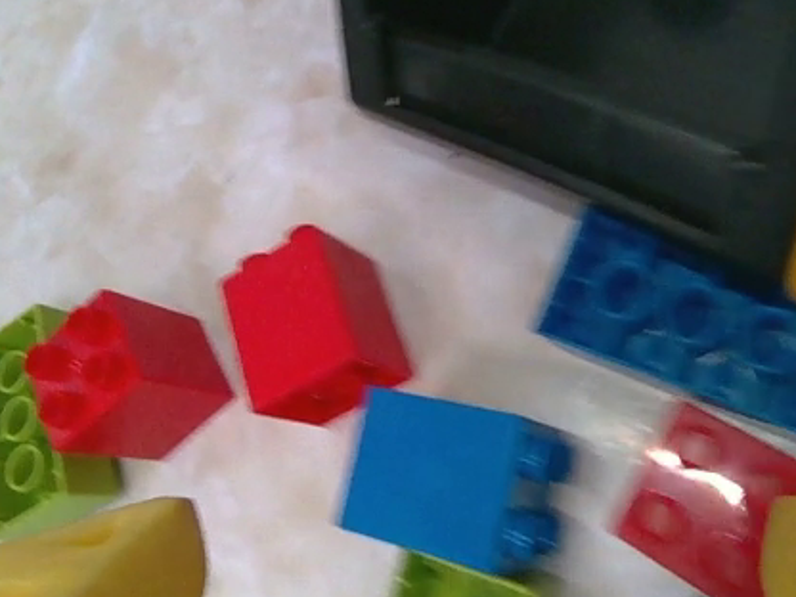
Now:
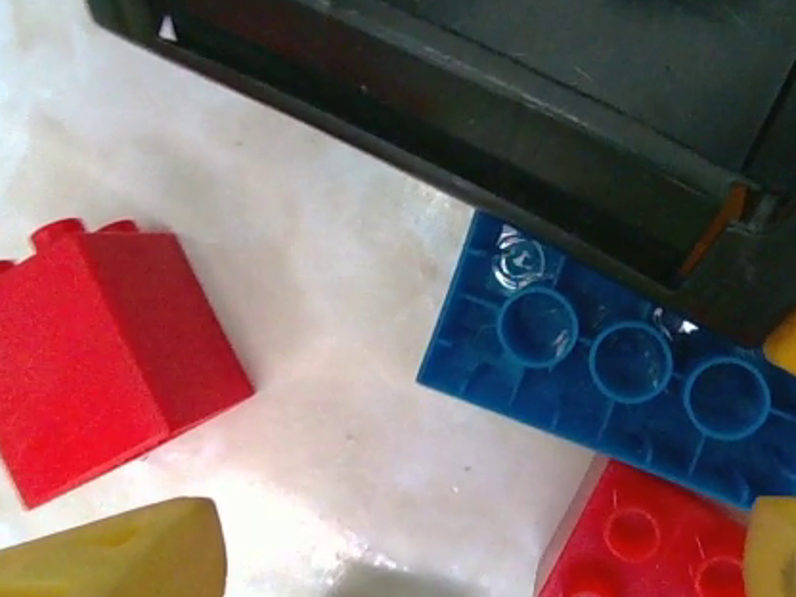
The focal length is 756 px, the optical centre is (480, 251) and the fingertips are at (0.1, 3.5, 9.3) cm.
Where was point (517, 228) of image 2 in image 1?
[611, 216]
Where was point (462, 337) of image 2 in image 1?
[571, 302]
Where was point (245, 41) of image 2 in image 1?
[440, 98]
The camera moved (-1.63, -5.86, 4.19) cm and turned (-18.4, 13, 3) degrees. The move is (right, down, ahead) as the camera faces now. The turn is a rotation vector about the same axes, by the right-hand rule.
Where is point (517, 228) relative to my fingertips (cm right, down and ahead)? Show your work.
Same point in image 1: (611, 216)
Lens distortion: small
Corrected for the turn = (611, 216) rotated by (18.4, -13, -3) degrees = (431, -41)
Shift in y = -41 - 228 = -269 px
Pixels from centre = -41 - 251 = -292 px
Depth = (focal length * move down - pixels from centre * move ahead) / shift = (756 * (-5.86) - (-292) * 4.19) / (-269) = (-4430.16 - (-1223.48)) / (-269) = -3206.68 / (-269) = 11.9 cm
Right of the camera = (x - centre x) * depth / focal length = (517 - 480) * 11.9 / 756 = 0.6 cm
Down from the camera = (y - centre y) * depth / focal length = (228 - 251) * 11.9 / 756 = -0.4 cm
From the fingertips = (right, down, depth) - fingertips = (0.6, -0.4, 11.9) - (0.1, 3.5, 9.3) = (0.5, -3.9, 2.6) cm
Between the fingers? no
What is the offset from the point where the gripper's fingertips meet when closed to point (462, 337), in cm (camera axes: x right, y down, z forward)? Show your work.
Same point in image 1: (571, 302)
Lens distortion: small
Corrected for the turn = (571, 302) rotated by (18.4, -13, -3) degrees = (393, 54)
Shift in y = 54 - 337 = -283 px
Pixels from centre = 54 - 251 = -197 px
Depth = (focal length * move down - pixels from centre * move ahead) / shift = (756 * (-5.86) - (-197) * 4.19) / (-283) = (-4430.16 - (-825.43)) / (-283) = -3604.73 / (-283) = 12.7 cm
Right of the camera = (x - centre x) * depth / focal length = (462 - 480) * 12.7 / 756 = -0.3 cm
Down from the camera = (y - centre y) * depth / focal length = (337 - 251) * 12.7 / 756 = 1.4 cm
From the fingertips = (right, down, depth) - fingertips = (-0.3, 1.4, 12.7) - (0.1, 3.5, 9.3) = (-0.4, -2.1, 3.4) cm
Between the fingers? no
